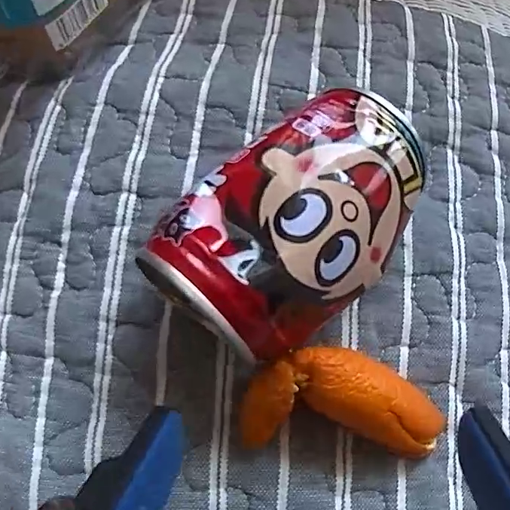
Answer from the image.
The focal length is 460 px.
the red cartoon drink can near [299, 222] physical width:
5.4 cm.
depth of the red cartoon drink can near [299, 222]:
11.8 cm.
